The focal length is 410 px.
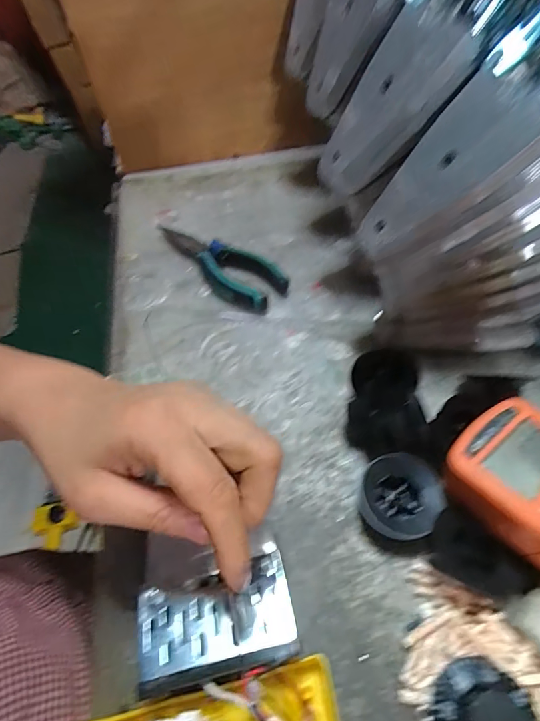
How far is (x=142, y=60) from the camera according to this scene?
407 millimetres

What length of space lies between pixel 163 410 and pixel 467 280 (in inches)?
8.65

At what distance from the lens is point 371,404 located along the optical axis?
274 mm

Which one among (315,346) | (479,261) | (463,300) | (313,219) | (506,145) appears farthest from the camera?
(313,219)

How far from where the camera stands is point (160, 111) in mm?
461

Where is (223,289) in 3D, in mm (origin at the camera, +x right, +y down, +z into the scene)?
(-42, -64, 366)

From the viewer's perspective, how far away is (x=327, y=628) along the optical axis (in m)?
0.23

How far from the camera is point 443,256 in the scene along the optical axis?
25.7 cm

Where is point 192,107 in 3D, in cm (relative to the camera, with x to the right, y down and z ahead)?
(-9.2, -30.0, 48.2)

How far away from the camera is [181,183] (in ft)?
1.60

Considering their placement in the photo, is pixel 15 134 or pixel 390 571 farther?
pixel 15 134

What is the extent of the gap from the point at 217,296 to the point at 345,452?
0.585ft

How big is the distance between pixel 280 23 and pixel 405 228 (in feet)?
1.10

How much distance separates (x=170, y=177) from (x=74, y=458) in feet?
1.37

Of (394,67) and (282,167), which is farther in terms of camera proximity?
(282,167)

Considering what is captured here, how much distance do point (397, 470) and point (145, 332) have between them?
0.771 ft

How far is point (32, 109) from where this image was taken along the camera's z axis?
1.93 meters

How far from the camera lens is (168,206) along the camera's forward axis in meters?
0.47

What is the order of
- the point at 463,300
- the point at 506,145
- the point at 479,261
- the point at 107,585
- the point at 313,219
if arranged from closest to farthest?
1. the point at 506,145
2. the point at 107,585
3. the point at 479,261
4. the point at 463,300
5. the point at 313,219

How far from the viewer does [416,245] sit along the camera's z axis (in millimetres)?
252

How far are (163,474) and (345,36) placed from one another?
0.34 meters

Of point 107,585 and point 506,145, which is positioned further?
point 107,585

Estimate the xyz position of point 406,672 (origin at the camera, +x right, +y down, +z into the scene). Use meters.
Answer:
(0.071, 0.162, 0.211)
